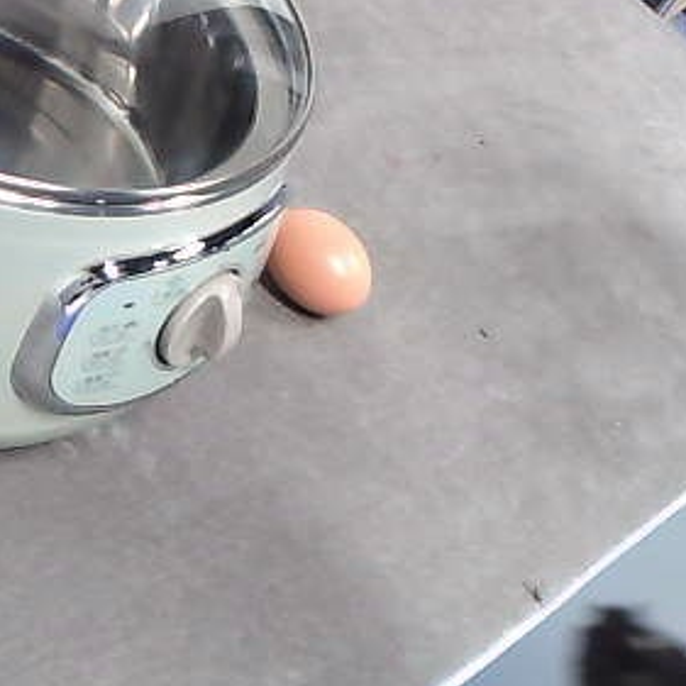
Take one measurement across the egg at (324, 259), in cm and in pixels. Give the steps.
Actual size ≈ 4.8 cm
Opposite edges: (307, 310), (338, 218)
Size in pixels = √((338 - 307)² + (310 - 218)²) = 97 px
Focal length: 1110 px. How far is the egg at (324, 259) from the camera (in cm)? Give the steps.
Distance from the camera = focal length × actual size / size in pixels = 1110 × 4.8 / 97 = 54.9 cm
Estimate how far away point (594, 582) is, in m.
0.570
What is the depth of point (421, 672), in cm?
43.5
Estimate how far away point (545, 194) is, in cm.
71.0
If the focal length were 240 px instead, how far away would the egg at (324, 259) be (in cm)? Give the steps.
Distance from the camera = focal length × actual size / size in pixels = 240 × 4.8 / 97 = 11.9 cm
